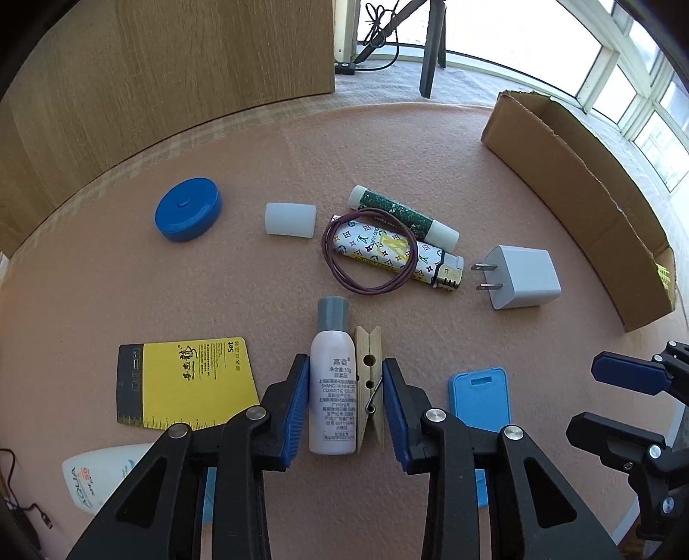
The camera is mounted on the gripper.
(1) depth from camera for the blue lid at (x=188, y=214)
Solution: 15.2 cm.
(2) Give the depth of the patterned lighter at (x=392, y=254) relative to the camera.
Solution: 14.8 cm.
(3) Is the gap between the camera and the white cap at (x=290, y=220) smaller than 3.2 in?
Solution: No.
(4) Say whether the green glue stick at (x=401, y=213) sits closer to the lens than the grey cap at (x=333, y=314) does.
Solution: No.
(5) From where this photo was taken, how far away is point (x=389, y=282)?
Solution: 14.7 cm.
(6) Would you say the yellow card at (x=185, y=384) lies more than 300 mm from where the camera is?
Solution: No.
